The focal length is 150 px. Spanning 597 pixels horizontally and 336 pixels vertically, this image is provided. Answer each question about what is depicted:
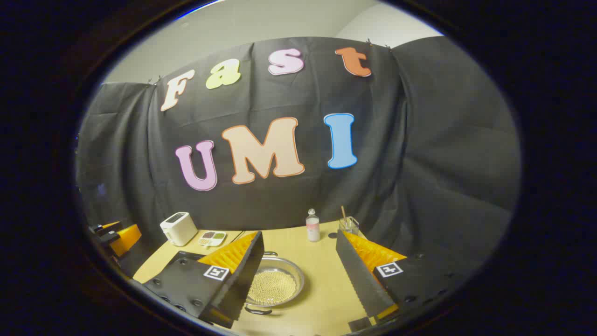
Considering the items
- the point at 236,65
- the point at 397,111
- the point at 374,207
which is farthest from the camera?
the point at 374,207

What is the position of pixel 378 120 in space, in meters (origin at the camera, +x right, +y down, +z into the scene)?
(0.421, -0.310, 0.666)

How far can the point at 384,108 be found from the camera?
25.08 inches

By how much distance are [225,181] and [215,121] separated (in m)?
0.36

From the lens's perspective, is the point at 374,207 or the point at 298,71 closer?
the point at 298,71

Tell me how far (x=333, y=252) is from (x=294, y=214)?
1.031 ft

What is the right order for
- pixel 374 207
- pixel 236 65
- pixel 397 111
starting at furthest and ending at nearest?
pixel 374 207 > pixel 397 111 > pixel 236 65

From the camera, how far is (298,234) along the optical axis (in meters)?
0.72

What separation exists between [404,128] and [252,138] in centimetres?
81.8

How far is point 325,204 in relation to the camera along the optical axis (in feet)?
2.54

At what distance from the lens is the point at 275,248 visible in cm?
62.2

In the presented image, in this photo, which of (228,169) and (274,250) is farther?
(228,169)

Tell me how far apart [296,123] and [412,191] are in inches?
29.39

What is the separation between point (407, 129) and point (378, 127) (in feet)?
0.65

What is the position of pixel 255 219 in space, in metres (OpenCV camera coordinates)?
(-0.234, 0.294, 0.765)

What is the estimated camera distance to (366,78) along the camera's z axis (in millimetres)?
614

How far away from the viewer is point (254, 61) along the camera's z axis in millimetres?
570

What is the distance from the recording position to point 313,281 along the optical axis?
0.39m

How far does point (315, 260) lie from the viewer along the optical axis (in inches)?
20.09

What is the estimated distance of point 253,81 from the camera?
0.60m

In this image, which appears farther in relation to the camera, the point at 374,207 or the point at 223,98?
the point at 374,207

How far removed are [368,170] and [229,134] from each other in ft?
2.41

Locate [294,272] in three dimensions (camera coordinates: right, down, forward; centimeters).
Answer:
(-1.3, 40.1, 41.4)
